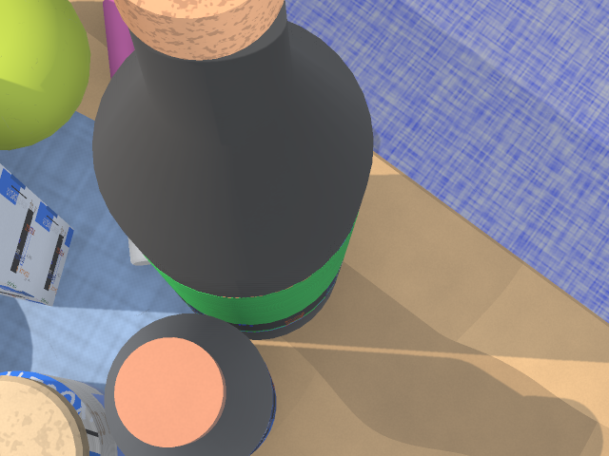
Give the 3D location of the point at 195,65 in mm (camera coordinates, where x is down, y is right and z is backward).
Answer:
(-28, -19, -166)

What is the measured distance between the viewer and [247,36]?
0.520 feet

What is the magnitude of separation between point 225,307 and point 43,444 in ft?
0.260

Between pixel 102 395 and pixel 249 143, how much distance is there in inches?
8.90

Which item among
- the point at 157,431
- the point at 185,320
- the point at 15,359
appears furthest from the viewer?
the point at 15,359

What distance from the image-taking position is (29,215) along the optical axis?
0.375m

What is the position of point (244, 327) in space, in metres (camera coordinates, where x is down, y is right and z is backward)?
(0.039, -0.024, -0.377)

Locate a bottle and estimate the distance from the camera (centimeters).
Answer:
(234, 158), 21.1 centimeters

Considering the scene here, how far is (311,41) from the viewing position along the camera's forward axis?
0.246m

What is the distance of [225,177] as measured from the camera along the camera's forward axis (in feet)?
0.711

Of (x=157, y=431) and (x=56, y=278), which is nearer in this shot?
(x=157, y=431)

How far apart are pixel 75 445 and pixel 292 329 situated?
0.411 ft

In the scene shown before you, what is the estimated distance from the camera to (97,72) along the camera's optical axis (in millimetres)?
460

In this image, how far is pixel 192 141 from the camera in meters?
0.208

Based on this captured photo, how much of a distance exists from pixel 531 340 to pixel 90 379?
0.199 metres

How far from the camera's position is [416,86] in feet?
3.922

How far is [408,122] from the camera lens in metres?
1.186

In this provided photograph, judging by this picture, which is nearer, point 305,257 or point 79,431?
point 305,257
